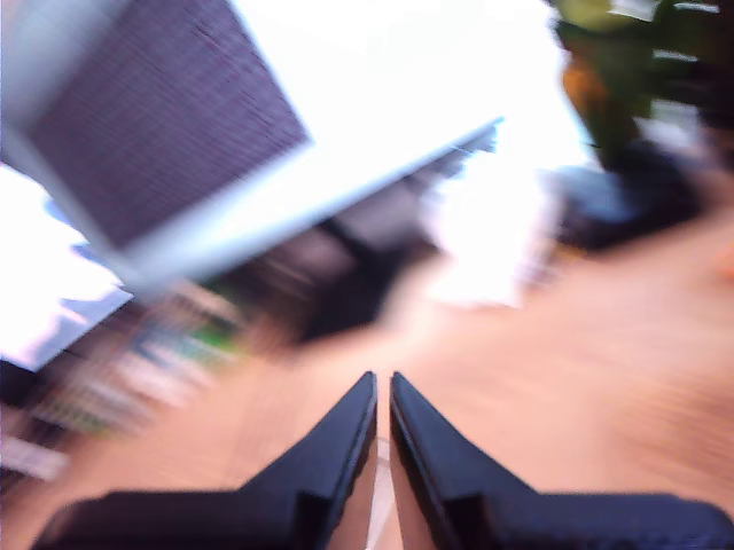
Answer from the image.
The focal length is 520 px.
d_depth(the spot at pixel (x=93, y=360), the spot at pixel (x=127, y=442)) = 19.5 cm
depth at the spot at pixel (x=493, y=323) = 40.7 cm
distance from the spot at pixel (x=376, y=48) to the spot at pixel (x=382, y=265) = 26.6 cm
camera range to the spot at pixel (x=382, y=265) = 60.9 cm
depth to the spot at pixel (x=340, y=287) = 62.8 cm
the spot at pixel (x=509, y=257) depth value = 42.9 cm
